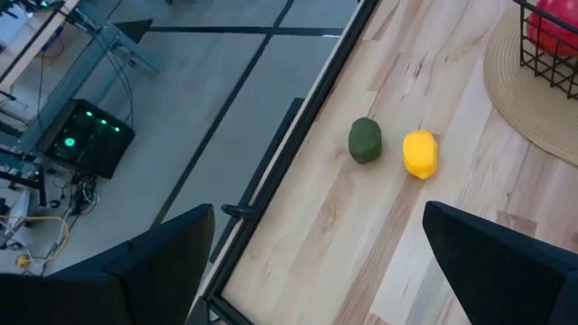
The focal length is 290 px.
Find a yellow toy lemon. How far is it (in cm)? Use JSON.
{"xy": [420, 143], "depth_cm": 39.9}
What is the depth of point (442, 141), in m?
0.431
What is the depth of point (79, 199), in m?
2.596
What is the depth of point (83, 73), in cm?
248.6
